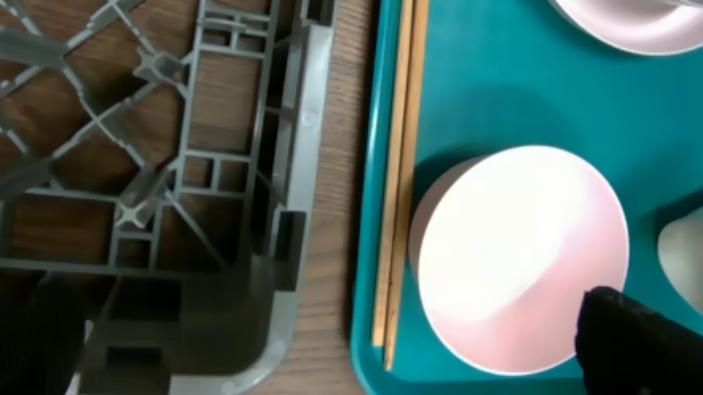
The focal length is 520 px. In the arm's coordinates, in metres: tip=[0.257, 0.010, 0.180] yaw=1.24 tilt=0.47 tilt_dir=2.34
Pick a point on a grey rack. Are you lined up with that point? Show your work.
Grey rack: at (308, 155)
Going straight down, the gripper lands at: (266, 197)
Offset right in the image ~ 0.012 m
Offset up in the image ~ 0.020 m
Image right, in the arm's axes = (cos(yaw), sin(yaw)) = (cos(1.24), sin(1.24)) = (0.325, 0.946)
Image up, in the arm's axes = (-sin(yaw), cos(yaw)) = (-0.946, 0.325)
Move = offset right * image right + offset up * image up = 0.012 * (0.325, 0.946) + 0.020 * (-0.946, 0.325) = (-0.015, 0.018) m
Goal = tip + move = (0.257, 0.010) + (-0.015, 0.018) = (0.242, 0.028) m
Length of the move = sqrt((-0.015)**2 + 0.018**2) = 0.023 m
Lined up (within 0.02 m)? 0.023 >= 0.02, so no
